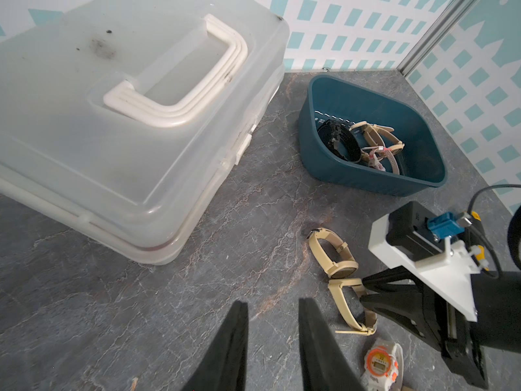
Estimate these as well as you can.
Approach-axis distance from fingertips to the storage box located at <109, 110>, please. About 0.079 metres.
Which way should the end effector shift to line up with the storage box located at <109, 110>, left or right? Left.
